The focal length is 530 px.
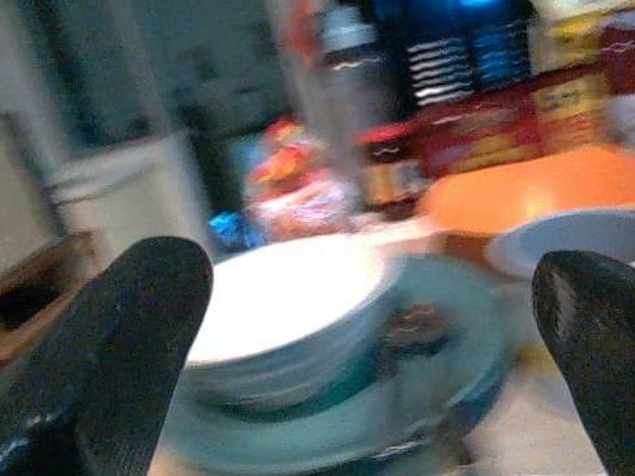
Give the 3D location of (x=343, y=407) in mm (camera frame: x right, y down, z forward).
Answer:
(13, 88, 280)

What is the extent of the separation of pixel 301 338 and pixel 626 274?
0.206 metres

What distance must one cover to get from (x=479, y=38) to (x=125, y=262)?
690mm

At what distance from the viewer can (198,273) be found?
98 mm

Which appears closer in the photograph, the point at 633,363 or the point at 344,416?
the point at 633,363

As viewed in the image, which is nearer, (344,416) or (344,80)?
(344,416)

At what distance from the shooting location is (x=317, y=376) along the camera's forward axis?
11.45 inches

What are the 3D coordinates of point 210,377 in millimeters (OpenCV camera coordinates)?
(-56, 73, 282)

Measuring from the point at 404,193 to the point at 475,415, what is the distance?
36.7 cm

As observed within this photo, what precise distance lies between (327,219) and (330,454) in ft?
1.151

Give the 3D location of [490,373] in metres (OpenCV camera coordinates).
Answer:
(0.091, 0.071, 0.282)

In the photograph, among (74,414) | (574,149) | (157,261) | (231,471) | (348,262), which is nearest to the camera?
(74,414)

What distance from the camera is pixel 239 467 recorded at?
0.258 meters

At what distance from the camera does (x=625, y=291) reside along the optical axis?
74mm

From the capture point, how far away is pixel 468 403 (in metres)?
0.273

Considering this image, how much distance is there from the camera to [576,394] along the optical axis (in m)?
0.089

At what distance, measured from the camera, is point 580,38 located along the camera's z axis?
0.560 metres

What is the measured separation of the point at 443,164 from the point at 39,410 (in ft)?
1.706

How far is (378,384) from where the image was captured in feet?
0.948

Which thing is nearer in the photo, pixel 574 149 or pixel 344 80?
pixel 574 149

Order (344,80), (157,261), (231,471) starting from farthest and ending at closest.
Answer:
(344,80) → (231,471) → (157,261)

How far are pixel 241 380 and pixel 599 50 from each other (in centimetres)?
45.3

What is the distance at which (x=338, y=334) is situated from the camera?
287 mm
